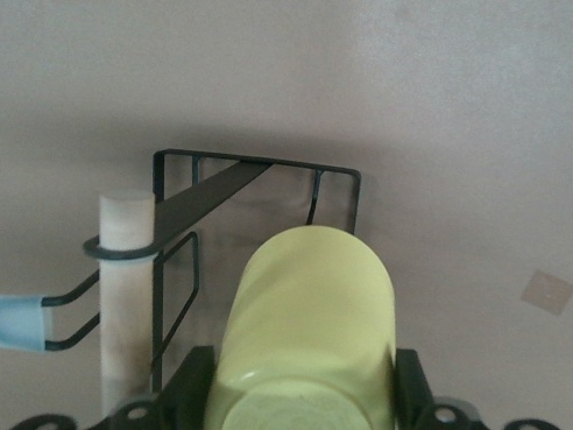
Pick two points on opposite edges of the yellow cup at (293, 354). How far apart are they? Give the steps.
True span ~ 5.4 cm
Edges: (220, 354), (393, 354)
Span in pixels = 393 - 220 = 173 px
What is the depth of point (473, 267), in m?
0.294
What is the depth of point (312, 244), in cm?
18.4
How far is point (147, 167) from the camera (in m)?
0.292
